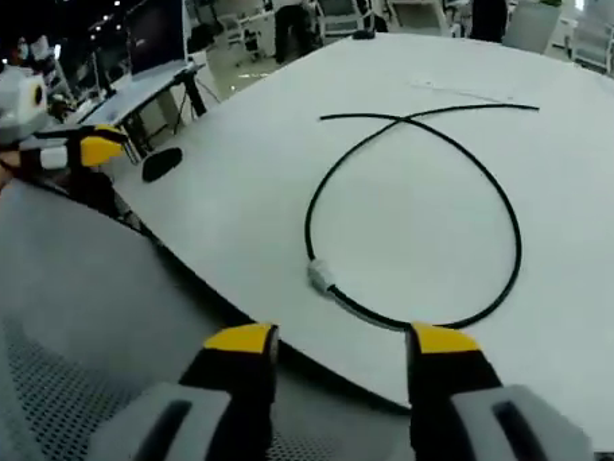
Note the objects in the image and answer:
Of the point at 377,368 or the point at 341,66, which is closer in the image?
the point at 377,368

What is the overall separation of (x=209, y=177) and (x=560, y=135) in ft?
1.926

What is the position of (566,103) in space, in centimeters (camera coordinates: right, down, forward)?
(44.8, -21.4, 30.2)

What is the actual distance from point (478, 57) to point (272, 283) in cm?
66.8

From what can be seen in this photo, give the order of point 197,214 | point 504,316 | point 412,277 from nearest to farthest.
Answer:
point 504,316 < point 412,277 < point 197,214

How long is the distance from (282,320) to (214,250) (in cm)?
15.0

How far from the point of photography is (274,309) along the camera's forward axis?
0.275m

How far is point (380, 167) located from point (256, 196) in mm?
178

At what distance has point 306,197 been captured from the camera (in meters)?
0.365

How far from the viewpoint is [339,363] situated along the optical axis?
0.218 metres

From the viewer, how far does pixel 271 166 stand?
1.448 ft

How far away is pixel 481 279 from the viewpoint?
8.43 inches

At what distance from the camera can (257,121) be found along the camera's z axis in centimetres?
58.0

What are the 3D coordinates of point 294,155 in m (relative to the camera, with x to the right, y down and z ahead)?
(-0.022, -0.118, 0.440)

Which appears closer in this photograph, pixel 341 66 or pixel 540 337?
pixel 540 337

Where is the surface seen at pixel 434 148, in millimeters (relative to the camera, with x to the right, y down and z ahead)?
(169, -108, 341)

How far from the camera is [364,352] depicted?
217 millimetres

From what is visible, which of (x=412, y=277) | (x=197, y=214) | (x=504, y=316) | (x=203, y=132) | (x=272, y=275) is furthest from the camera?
(x=203, y=132)

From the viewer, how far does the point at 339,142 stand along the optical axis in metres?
0.422

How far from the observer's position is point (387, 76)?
539 mm

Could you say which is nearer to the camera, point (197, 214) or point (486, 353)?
point (486, 353)

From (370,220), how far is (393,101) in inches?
10.96

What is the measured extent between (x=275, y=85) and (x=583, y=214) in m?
0.760
